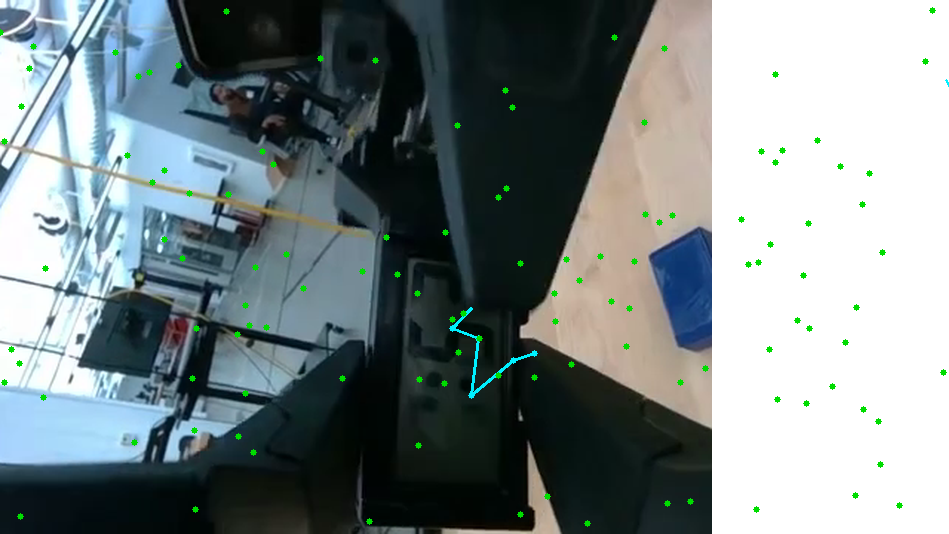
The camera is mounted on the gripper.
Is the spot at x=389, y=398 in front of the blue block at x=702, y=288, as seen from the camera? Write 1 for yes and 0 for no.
1

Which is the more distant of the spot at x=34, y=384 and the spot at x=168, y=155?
spot at x=168, y=155

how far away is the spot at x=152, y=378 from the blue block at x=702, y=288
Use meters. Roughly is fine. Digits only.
3.3

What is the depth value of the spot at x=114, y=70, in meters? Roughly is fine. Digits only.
5.0

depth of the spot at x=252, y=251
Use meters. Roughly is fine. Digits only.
5.3

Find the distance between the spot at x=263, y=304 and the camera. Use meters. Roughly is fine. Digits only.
5.0

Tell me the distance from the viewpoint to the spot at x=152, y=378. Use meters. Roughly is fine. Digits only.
3.1

